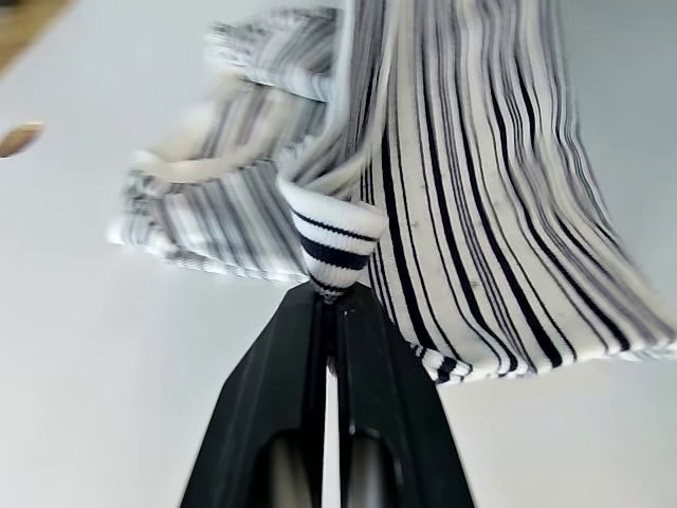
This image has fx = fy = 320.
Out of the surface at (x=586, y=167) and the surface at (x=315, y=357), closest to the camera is the surface at (x=315, y=357).
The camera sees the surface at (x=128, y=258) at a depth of one hundred ninety-two millimetres.
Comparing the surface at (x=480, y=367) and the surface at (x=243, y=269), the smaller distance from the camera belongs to the surface at (x=480, y=367).
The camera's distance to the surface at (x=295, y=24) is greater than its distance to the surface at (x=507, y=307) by one hundred fourteen millimetres.
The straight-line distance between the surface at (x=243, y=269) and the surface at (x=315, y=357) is one hundred nineteen millimetres.
